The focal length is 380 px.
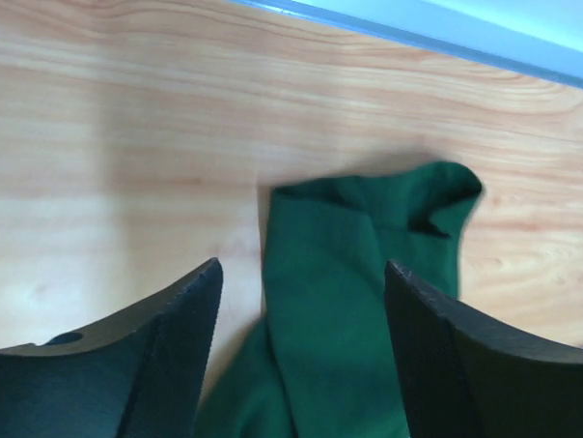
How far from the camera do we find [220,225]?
20.7 cm

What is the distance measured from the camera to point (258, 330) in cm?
22.4

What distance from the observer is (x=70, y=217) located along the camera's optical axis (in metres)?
0.180

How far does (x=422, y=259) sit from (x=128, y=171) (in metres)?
0.182

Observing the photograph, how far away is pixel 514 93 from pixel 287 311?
0.232m

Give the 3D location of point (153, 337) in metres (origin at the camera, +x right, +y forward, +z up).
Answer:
(-0.030, 0.084, -0.026)

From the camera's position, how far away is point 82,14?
169 mm

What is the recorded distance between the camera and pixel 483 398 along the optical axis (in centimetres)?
6.6

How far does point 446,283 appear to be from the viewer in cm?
24.9

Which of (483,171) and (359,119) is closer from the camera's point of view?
(359,119)

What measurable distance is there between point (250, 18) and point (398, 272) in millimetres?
152

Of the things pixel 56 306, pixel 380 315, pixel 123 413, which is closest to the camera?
pixel 123 413

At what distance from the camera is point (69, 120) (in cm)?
17.4

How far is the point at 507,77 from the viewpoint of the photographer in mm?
270

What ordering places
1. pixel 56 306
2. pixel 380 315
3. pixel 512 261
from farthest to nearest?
pixel 512 261
pixel 380 315
pixel 56 306

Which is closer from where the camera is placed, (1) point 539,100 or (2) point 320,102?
(2) point 320,102

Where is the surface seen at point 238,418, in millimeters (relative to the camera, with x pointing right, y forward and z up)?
(-29, 211, -112)

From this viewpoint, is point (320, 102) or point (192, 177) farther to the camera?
point (320, 102)

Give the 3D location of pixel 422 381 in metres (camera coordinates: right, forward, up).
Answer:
(0.035, 0.100, -0.044)

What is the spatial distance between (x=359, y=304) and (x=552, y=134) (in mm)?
218

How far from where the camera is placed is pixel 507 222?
11.55 inches

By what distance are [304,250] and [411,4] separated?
6.58 inches
